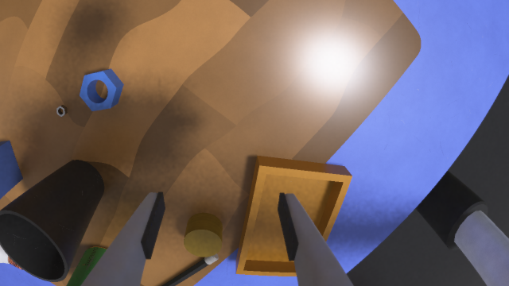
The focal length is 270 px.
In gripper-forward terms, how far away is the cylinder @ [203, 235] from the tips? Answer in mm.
Projected onto the approach axis, the distance from the fingertips to the cylinder @ [203, 235] comes to 83 millimeters.

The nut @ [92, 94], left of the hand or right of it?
Aligning the TCP with the nut @ [92, 94] requires a shift to the left.

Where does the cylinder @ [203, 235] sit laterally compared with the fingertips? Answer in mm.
Lining my fingers up with the cylinder @ [203, 235] takes a sideways move of 19 millimeters to the left.

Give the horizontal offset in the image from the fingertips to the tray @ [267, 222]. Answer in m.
To line the gripper up with the tray @ [267, 222], it needs to move 0.046 meters to the right.

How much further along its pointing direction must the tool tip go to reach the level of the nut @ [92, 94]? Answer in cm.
The forward distance from the fingertips along the gripper's axis to the nut @ [92, 94] is 10.9 centimeters.

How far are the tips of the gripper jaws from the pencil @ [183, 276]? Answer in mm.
Right now, the pencil @ [183, 276] is 222 millimeters from the gripper tips.

